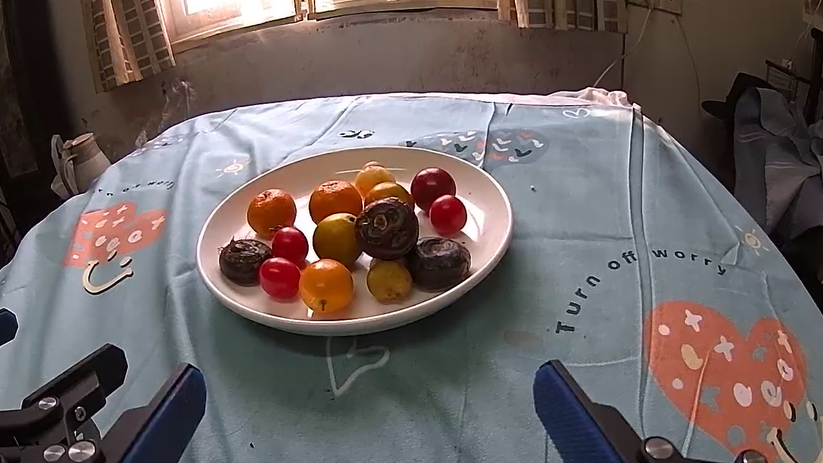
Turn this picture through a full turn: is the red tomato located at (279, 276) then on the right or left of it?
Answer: Left
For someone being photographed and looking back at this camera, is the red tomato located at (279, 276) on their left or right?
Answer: Right
